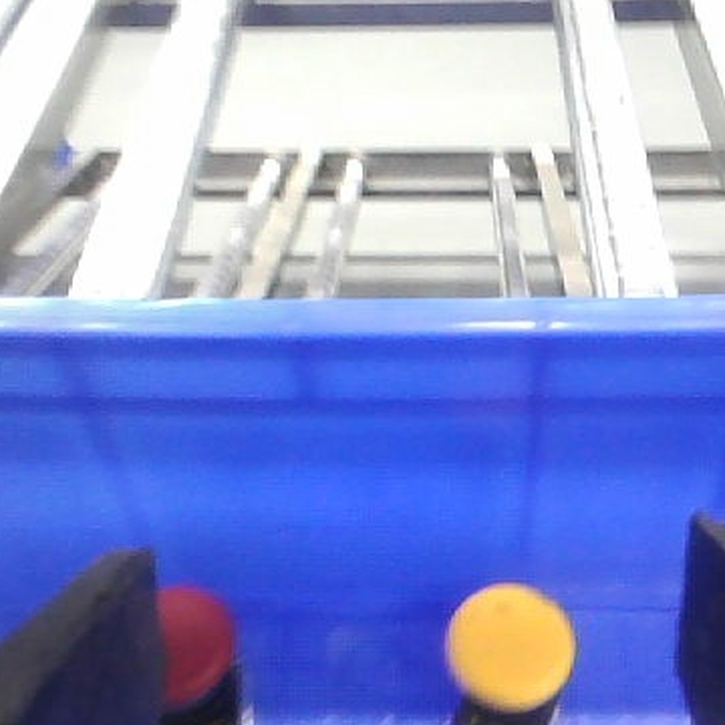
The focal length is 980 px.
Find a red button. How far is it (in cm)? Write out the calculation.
Pixel: (198, 633)
Edges: (194, 589), (201, 696)
Size in pixels = sqrt((201 - 194)^2 + (696 - 589)^2) = 107 px
Real size ≈ 3.2 cm
Depth = focal length * real size / size in pixels = 980 * 3.2 / 107 = 29.3 cm
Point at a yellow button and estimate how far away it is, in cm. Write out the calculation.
Pixel: (512, 645)
Edges: (446, 648), (574, 648)
Size in pixels = 574 - 446 = 128 px
Real size ≈ 3.8 cm
Depth = focal length * real size / size in pixels = 980 * 3.8 / 128 = 29.1 cm
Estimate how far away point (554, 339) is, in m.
0.27
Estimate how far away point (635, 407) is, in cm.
29.3
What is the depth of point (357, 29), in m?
0.86
